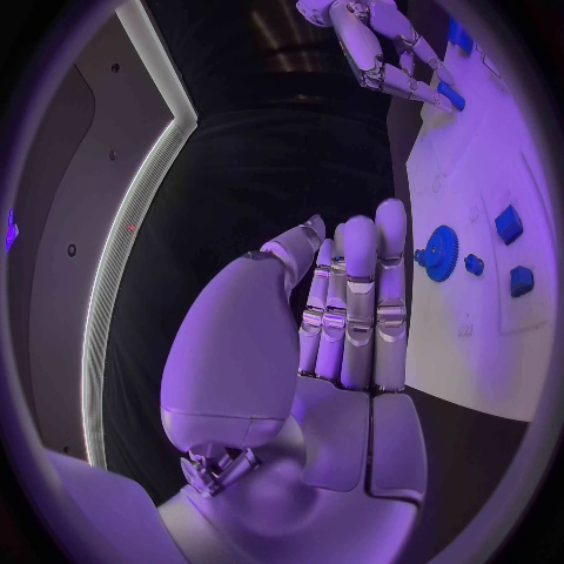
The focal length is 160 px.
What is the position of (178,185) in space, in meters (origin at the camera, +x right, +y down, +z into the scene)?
(-0.848, -0.624, 1.023)

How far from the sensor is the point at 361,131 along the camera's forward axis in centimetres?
73.6

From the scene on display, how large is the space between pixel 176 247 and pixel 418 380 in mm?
1159

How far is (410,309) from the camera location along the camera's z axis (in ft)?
0.765

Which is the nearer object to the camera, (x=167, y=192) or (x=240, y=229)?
(x=240, y=229)

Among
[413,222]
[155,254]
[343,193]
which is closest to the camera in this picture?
[413,222]

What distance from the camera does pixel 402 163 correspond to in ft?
1.019

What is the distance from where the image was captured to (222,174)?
2.975ft

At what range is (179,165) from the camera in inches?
43.47

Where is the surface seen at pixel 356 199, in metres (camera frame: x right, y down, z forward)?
(0.341, -0.317, 0.676)

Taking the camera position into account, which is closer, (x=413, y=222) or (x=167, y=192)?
(x=413, y=222)

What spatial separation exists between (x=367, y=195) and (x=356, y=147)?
0.916 feet

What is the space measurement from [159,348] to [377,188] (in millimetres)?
1402

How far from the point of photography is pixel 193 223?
34.49 inches

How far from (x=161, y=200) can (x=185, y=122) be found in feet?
2.571

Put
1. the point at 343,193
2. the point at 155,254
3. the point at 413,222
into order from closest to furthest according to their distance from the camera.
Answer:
1. the point at 413,222
2. the point at 343,193
3. the point at 155,254

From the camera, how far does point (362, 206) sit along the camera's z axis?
0.663 metres

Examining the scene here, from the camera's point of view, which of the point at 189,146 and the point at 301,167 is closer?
the point at 301,167

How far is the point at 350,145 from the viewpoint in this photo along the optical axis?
0.736m

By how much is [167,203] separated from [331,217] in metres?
1.203

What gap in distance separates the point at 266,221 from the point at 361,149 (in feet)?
2.058

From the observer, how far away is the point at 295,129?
0.844 meters

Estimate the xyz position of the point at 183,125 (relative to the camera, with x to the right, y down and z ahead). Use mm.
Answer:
(-1038, -1303, 1151)
